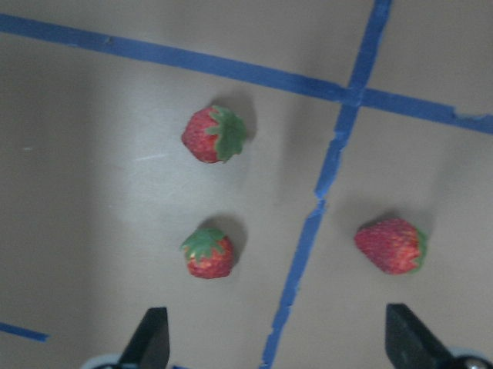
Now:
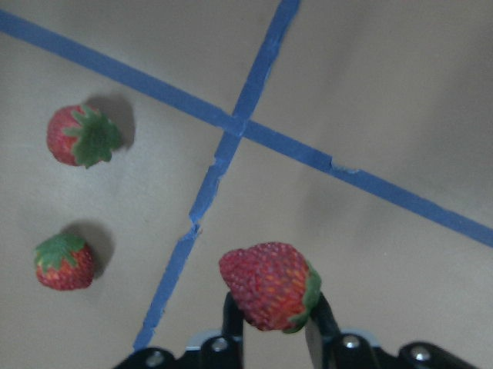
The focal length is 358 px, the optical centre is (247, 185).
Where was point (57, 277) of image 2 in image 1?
[209, 265]
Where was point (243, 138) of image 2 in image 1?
[360, 107]
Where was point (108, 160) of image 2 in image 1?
[239, 152]
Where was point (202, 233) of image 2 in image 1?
[329, 207]
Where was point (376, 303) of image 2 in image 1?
out of view
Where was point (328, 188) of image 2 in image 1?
[453, 140]
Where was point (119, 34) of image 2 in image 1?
[233, 34]
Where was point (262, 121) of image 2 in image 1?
[378, 86]
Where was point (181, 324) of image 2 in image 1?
[317, 297]
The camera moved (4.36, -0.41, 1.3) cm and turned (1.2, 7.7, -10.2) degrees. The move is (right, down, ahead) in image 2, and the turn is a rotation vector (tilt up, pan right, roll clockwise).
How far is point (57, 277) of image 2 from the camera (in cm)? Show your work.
Match in image 1: (209, 265)
Lens distortion: small
Corrected for the turn = (209, 265) rotated by (-1.2, -7.7, 10.2) degrees = (144, 262)
Disparity in x = 144 - 57 = 87 px
Pixels from centre = 144 - 247 = -103 px
Depth = (focal length · move right - pixels from centre · move ahead) / disparity = (358 · 4.36 - (-103) · 1.3) / 87 = (1560.88 - (-133.9)) / 87 = 1694.78 / 87 = 19.5 cm
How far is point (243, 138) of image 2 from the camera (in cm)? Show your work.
Match in image 1: (360, 107)
Lens distortion: small
Corrected for the turn = (360, 107) rotated by (-1.2, -7.7, 10.2) degrees = (320, 134)
Disparity in x = 320 - 243 = 77 px
Pixels from centre = 320 - 247 = 73 px
Depth = (focal length · move right - pixels from centre · move ahead) / disparity = (358 · 4.36 - 73 · 1.3) / 77 = (1560.88 - 94.9) / 77 = 1465.98 / 77 = 19.0 cm
